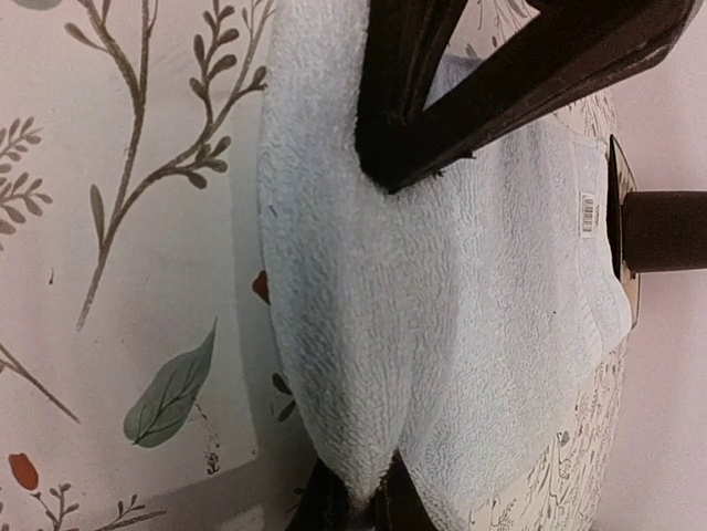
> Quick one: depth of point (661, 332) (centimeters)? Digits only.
44.8
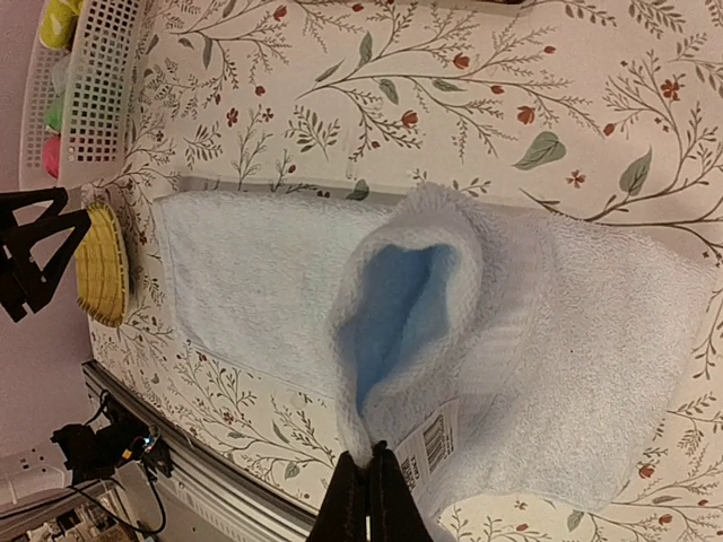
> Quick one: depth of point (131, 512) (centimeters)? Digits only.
66.8
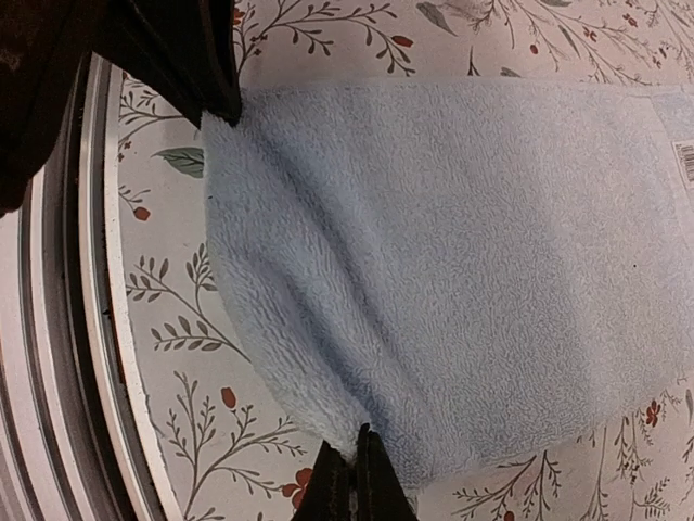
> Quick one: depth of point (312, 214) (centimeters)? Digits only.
14.4
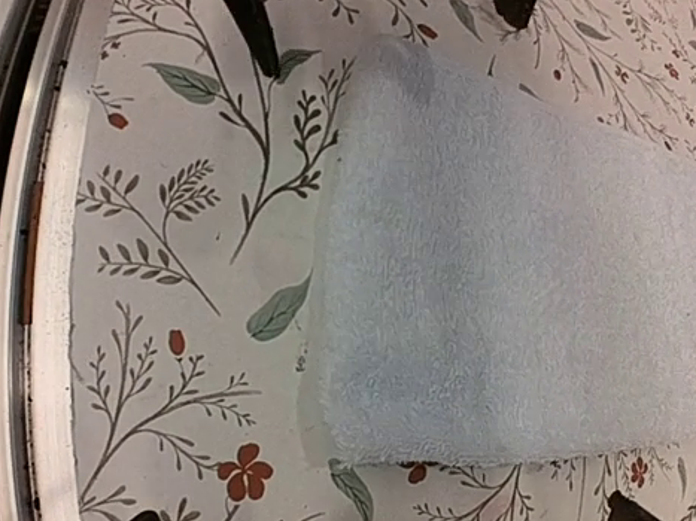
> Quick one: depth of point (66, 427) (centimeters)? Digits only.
14.2
